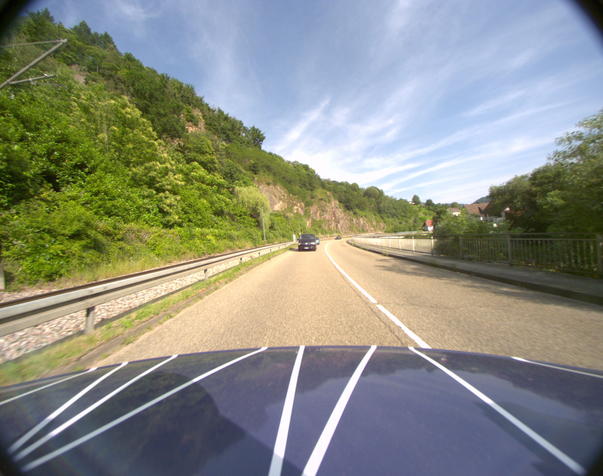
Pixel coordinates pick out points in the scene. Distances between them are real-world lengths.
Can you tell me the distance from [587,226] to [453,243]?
5.16 m

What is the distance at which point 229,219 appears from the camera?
3553 cm

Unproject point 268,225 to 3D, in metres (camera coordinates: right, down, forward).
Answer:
(-8.14, -3.61, 50.20)

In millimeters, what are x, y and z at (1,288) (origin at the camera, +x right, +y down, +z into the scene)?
(-8954, 1424, 6291)

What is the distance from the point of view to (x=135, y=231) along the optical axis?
42.4 feet

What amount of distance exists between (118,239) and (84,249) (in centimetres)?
210

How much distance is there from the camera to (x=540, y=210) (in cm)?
3812

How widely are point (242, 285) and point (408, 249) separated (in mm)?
12758

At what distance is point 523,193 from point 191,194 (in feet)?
206

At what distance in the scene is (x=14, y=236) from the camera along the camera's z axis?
7161 mm

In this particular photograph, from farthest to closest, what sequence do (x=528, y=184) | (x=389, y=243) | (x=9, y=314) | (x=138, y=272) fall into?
(x=528, y=184) > (x=389, y=243) > (x=138, y=272) > (x=9, y=314)

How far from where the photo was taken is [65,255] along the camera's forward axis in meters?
8.38

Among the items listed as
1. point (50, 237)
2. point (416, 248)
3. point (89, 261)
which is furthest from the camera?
point (416, 248)

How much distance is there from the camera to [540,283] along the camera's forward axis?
229 inches

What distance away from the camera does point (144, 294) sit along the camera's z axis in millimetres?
4416

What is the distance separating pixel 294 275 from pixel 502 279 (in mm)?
7125

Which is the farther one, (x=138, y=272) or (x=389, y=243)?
(x=389, y=243)

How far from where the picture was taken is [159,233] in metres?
14.9

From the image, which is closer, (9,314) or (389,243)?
(9,314)

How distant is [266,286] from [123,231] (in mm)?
10109

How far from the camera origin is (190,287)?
780 centimetres

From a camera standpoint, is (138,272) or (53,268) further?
(138,272)

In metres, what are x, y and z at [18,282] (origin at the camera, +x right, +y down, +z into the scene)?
(-9.37, 1.38, 7.00)
